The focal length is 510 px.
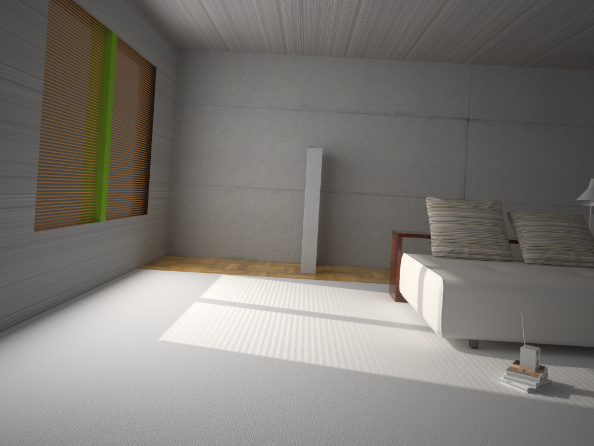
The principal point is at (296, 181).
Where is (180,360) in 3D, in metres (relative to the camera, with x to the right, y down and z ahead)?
(-0.73, 1.12, 3.20)

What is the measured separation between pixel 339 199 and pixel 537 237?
3.25 meters

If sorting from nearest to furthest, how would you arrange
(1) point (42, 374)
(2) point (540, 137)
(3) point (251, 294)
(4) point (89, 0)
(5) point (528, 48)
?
(1) point (42, 374) < (4) point (89, 0) < (3) point (251, 294) < (5) point (528, 48) < (2) point (540, 137)

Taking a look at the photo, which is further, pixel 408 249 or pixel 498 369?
pixel 408 249

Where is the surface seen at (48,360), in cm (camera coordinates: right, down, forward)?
(-149, 107, 308)

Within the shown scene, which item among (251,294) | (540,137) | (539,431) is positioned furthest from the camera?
(540,137)

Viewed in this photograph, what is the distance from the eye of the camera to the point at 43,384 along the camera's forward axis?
2.72 metres

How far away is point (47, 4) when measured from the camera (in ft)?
12.9

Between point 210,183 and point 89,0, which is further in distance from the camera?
point 210,183

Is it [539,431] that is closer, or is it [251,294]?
[539,431]

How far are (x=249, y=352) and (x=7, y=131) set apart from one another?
223 cm

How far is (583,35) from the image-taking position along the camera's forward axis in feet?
20.1

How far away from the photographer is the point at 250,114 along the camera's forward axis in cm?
780

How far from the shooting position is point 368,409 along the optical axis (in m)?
2.64

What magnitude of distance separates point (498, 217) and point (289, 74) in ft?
12.8

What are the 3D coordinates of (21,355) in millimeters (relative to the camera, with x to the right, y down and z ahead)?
(-1685, 1060, 3132)

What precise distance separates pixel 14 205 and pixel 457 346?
339 cm

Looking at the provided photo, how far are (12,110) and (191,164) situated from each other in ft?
14.0

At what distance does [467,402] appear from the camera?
281 cm

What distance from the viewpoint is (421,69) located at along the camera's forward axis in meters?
7.76

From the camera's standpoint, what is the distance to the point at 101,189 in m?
5.20

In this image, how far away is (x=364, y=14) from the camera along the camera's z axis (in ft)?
19.2

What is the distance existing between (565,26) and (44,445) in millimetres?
6257
